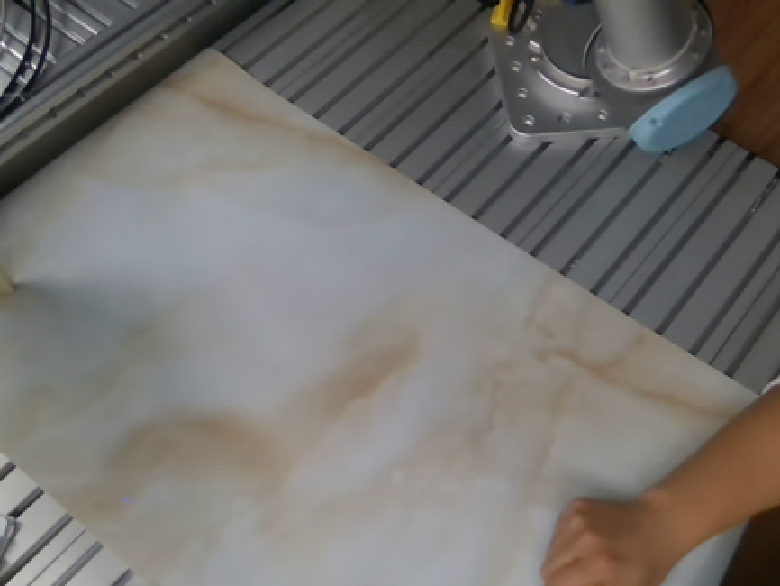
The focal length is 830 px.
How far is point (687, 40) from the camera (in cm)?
78.6
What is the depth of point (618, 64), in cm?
81.5
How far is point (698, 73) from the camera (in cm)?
82.4
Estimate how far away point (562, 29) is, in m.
0.953
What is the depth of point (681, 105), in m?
0.837
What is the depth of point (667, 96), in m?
0.835
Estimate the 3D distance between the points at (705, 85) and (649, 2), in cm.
14.5
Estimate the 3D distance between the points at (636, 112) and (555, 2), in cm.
18.0
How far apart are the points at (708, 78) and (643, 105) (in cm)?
6.6
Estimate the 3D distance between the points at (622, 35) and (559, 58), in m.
0.233
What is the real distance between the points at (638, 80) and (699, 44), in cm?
6.6
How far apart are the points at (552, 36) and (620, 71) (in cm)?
18.5
